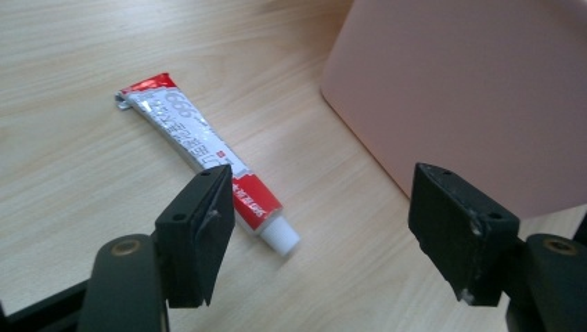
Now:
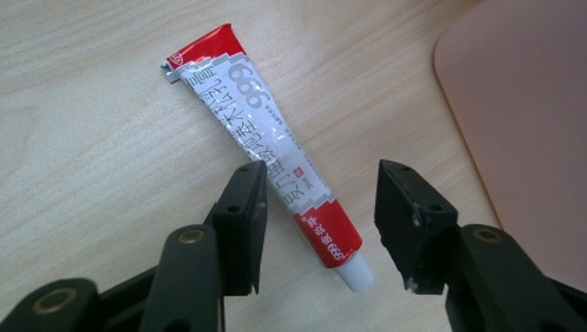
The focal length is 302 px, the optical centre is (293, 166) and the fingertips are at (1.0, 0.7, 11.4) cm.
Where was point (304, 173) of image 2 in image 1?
[226, 155]
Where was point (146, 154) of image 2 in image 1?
[95, 159]
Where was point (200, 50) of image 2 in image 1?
[144, 85]
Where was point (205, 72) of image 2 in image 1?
[147, 95]
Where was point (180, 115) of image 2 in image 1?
[127, 131]
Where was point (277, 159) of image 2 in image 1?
[203, 146]
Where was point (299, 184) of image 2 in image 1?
[222, 162]
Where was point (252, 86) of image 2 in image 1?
[184, 106]
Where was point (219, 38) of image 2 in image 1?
[159, 79]
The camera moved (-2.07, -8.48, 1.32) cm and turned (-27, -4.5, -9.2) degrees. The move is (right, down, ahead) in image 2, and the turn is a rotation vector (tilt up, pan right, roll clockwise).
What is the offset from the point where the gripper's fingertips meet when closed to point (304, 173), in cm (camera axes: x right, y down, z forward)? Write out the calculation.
Match in image 1: (226, 155)
Lens distortion: small
With the camera's turn undone = (226, 155) rotated by (27, 4.5, 9.2) degrees = (258, -11)
Disparity in y = -11 - 173 = -184 px
Pixels from centre = -11 - 166 = -177 px
Depth = (focal length * move down - pixels from centre * move ahead) / disparity = (302 * (-8.48) - (-177) * 1.32) / (-184) = (-2560.96 - (-233.64)) / (-184) = -2327.32 / (-184) = 12.6 cm
Right of the camera = (x - centre x) * depth / focal length = (304 - 293) * 12.6 / 302 = 0.5 cm
Down from the camera = (y - centre y) * depth / focal length = (173 - 166) * 12.6 / 302 = 0.3 cm
From the fingertips = (right, down, depth) - fingertips = (0.5, 0.3, 12.6) - (1.0, 0.7, 11.4) = (-0.5, -0.4, 1.2) cm
Between the fingers? maybe
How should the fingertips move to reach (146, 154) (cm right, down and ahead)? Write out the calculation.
Match in image 1: (95, 159)
Lens distortion: small
With the camera's turn undone = (95, 159) rotated by (27, 4.5, 9.2) degrees = (116, -28)
Disparity in y = -28 - 154 = -182 px
Pixels from centre = -28 - 166 = -194 px
Depth = (focal length * move down - pixels from centre * move ahead) / disparity = (302 * (-8.48) - (-194) * 1.32) / (-182) = (-2560.96 - (-256.08)) / (-182) = -2304.88 / (-182) = 12.7 cm
Right of the camera = (x - centre x) * depth / focal length = (146 - 293) * 12.7 / 302 = -6.2 cm
Down from the camera = (y - centre y) * depth / focal length = (154 - 166) * 12.7 / 302 = -0.5 cm
From the fingertips = (right, down, depth) - fingertips = (-6.2, -0.5, 12.7) - (1.0, 0.7, 11.4) = (-7.2, -1.2, 1.3) cm
Between the fingers? no
